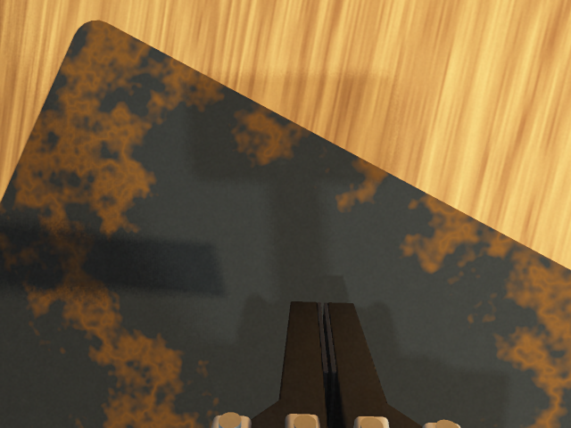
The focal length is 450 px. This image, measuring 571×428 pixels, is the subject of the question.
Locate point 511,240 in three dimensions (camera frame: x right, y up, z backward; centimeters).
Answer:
(8.9, -1.0, -17.7)

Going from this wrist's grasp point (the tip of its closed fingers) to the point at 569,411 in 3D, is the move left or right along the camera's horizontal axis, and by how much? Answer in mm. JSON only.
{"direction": "right", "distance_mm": 102}

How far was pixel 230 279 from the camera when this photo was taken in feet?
0.639

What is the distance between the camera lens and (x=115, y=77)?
7.68 inches

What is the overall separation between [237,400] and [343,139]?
0.123 meters

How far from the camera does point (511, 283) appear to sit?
17.9 centimetres

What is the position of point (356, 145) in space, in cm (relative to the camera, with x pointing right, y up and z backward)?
(2.9, 2.8, -18.4)

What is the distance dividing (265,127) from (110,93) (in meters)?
0.071

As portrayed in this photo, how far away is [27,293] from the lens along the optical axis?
20.9 centimetres

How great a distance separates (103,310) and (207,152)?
0.087m

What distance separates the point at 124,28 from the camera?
0.193 metres

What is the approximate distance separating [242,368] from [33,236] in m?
0.113

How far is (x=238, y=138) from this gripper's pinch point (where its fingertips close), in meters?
0.088

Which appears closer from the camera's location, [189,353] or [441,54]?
[441,54]

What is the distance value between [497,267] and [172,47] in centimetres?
16.2

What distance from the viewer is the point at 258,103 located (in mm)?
187

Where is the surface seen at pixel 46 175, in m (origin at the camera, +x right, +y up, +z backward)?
(-0.108, 0.018, -0.203)

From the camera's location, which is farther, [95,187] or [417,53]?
[95,187]

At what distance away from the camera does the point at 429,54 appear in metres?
0.177

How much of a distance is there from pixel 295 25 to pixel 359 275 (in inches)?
4.18

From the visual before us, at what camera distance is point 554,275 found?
0.176m

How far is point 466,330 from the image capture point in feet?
0.599

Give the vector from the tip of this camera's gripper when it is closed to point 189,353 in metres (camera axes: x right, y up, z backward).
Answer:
(-0.054, -0.023, -0.052)

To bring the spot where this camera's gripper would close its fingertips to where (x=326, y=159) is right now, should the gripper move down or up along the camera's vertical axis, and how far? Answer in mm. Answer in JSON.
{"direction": "up", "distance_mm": 62}
